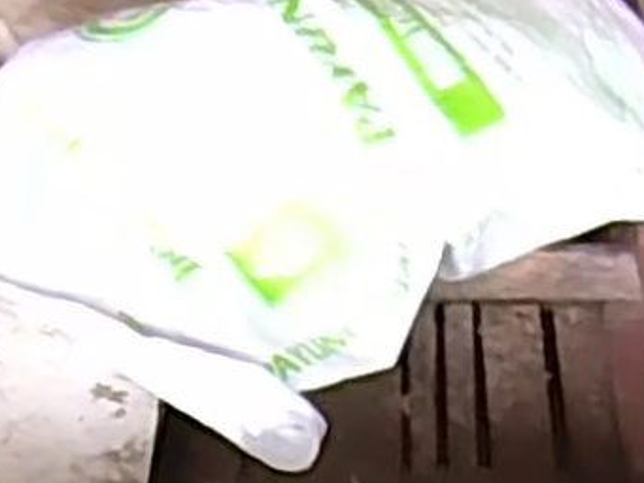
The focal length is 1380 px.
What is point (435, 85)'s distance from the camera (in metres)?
1.152

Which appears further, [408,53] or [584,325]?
[584,325]

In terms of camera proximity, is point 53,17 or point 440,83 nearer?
point 440,83

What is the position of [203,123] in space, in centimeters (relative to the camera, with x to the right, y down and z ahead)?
(-9.9, -9.8, 115.7)

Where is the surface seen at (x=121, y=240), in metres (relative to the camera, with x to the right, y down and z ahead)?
(-0.167, -0.001, 1.156)

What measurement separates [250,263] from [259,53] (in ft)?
0.577

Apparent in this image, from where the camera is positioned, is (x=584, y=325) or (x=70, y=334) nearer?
(x=70, y=334)

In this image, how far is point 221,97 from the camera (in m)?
1.156

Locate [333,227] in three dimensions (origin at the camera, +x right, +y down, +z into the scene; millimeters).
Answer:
(9, -12, 1157)

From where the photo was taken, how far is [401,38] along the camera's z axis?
3.862 feet

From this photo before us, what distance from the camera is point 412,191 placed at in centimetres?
114.2

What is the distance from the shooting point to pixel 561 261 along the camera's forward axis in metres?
1.304

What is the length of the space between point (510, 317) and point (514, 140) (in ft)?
1.141

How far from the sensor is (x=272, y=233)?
3.793 feet

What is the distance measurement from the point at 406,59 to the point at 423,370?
37.2cm

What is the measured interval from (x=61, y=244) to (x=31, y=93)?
5.15 inches

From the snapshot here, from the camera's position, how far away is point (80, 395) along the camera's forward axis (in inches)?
45.25

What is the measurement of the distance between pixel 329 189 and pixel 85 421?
278mm

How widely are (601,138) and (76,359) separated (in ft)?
1.601

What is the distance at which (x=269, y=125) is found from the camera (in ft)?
3.781

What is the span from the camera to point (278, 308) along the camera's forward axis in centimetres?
116.5
